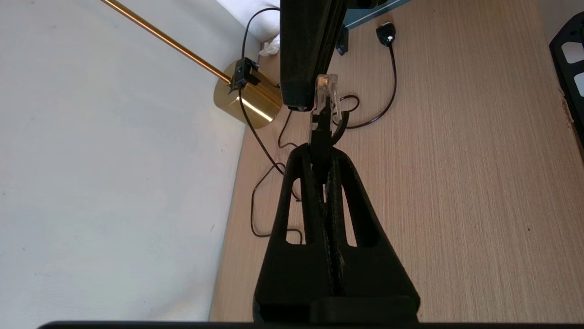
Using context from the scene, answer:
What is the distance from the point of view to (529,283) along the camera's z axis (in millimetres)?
295

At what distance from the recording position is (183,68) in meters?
0.613

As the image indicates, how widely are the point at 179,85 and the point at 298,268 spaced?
1.966ft

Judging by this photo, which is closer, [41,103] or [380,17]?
[41,103]

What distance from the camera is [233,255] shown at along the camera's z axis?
1.920 ft

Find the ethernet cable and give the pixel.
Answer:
[320,136]

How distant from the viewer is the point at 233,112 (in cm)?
63.9

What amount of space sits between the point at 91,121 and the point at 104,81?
7.6 cm

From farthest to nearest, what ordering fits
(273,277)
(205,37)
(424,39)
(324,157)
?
(205,37) → (424,39) → (324,157) → (273,277)

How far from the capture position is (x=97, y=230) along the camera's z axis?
1.463 feet

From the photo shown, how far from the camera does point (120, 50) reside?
524 mm

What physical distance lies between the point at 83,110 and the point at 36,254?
8.53 inches

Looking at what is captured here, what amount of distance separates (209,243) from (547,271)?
0.512 m

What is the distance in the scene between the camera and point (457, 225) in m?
0.354

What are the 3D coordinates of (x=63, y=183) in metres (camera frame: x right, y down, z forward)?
(-0.324, 0.023, 0.426)

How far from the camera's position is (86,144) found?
0.458 meters

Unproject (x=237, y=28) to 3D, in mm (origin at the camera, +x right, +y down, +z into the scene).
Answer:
(-131, -350, 744)

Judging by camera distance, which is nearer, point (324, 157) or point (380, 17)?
point (324, 157)
